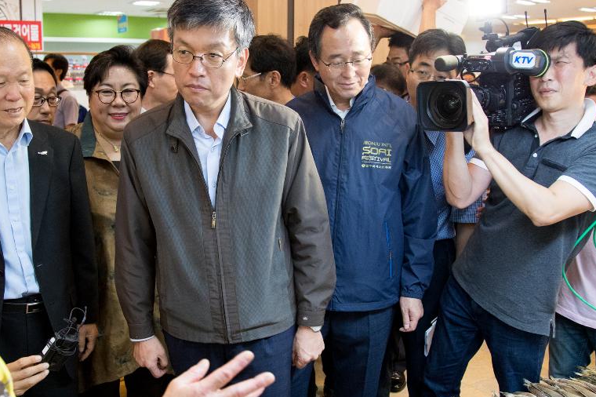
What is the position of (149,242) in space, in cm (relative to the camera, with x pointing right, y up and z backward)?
(-47, -14, -220)

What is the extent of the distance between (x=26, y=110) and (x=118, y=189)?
15.3 inches

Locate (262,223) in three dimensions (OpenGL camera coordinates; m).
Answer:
(-0.11, -0.07, -2.07)

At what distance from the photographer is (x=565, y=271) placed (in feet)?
8.26

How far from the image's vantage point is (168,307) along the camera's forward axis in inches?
82.3

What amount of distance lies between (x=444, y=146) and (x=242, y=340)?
133 cm

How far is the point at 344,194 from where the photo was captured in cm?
250

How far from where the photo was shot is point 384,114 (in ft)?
8.44

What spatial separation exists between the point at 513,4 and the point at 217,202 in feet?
49.4

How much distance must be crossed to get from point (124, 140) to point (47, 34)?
1801cm

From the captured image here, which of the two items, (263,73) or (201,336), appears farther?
(263,73)

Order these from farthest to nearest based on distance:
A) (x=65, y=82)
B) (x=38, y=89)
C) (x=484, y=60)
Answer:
1. (x=65, y=82)
2. (x=38, y=89)
3. (x=484, y=60)

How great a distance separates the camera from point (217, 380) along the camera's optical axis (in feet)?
3.93

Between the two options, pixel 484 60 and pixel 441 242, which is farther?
pixel 441 242

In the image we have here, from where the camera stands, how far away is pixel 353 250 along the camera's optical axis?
98.3 inches

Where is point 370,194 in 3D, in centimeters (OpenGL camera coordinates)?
(25, 1, -250)

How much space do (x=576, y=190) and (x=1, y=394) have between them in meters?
1.77

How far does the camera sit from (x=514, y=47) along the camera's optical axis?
2401 mm

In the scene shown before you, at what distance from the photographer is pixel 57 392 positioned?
224 centimetres

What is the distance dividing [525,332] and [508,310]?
0.30ft

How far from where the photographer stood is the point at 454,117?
2308mm

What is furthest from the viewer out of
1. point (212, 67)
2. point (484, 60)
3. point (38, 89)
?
point (38, 89)
